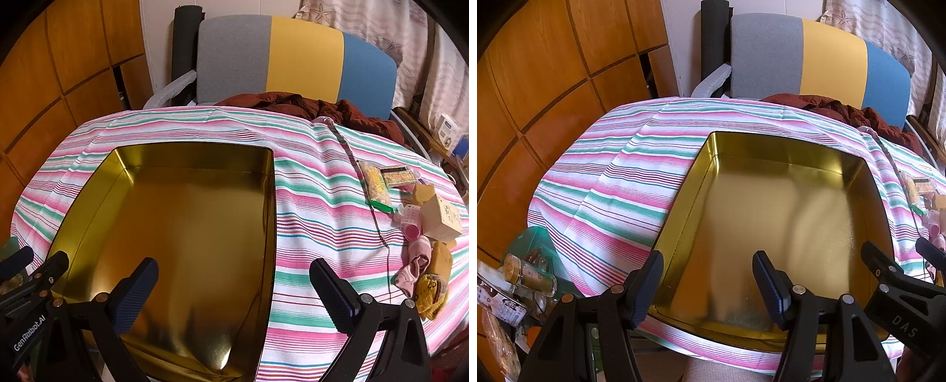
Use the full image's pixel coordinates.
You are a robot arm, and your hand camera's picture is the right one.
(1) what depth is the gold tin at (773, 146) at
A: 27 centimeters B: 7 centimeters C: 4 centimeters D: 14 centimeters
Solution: A
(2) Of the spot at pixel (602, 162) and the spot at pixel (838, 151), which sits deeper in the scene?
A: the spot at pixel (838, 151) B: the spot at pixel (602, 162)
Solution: B
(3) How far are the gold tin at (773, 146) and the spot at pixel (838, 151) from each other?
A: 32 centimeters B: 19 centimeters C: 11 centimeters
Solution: C
